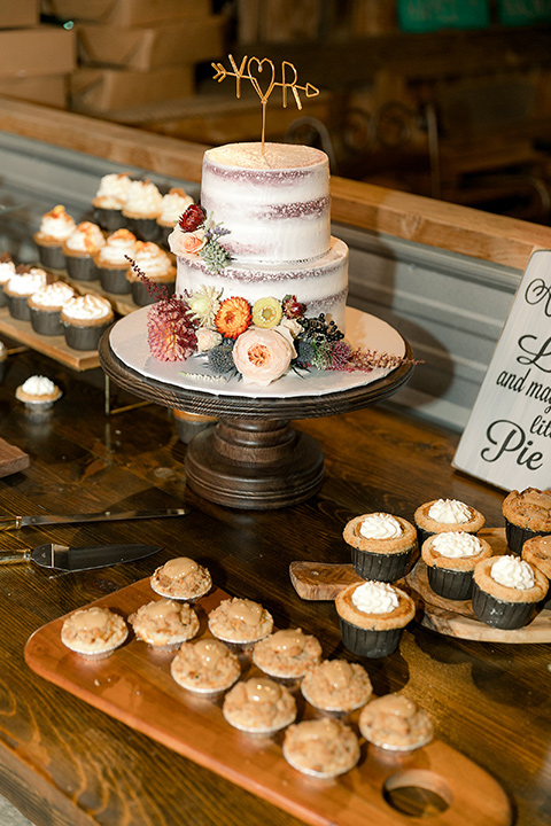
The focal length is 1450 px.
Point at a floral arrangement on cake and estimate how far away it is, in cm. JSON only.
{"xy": [243, 324], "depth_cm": 140.9}
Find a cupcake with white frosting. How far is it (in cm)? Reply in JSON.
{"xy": [373, 617], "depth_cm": 126.4}
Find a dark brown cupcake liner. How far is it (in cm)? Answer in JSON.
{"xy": [501, 610], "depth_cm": 131.2}
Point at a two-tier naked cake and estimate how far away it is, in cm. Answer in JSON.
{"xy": [268, 228], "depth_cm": 140.3}
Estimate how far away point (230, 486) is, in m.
1.531
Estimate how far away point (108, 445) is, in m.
1.678
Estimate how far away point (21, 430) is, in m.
1.704
